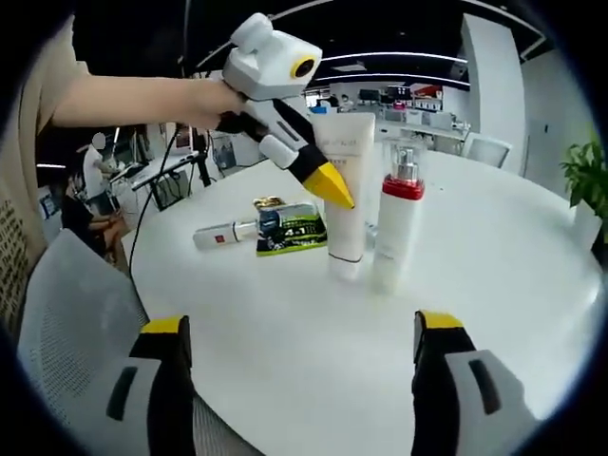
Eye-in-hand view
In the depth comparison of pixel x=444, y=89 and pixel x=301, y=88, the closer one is pixel x=301, y=88.
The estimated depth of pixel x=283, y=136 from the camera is 6.0 inches.
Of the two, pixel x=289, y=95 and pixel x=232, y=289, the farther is pixel x=232, y=289.
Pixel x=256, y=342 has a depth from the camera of 7.1 inches.
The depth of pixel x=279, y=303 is 8.8 inches.
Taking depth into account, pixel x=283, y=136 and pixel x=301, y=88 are 2.9 inches apart.
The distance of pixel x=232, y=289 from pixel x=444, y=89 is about 276.6 inches.
